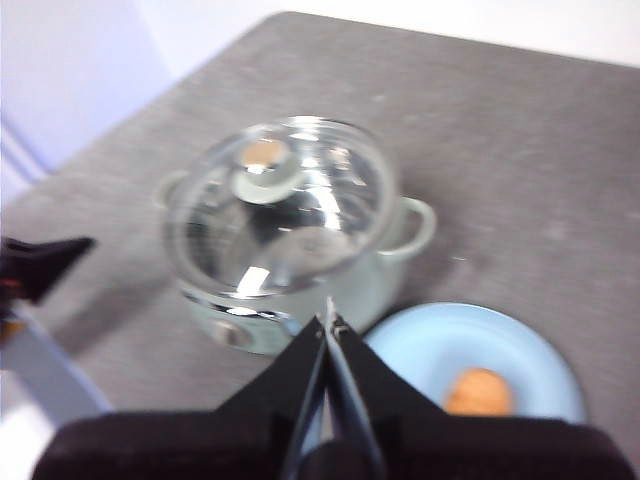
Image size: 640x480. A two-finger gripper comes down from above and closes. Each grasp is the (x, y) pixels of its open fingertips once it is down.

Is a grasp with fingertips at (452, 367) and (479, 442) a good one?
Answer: Yes

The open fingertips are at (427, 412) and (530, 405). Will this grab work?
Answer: Yes

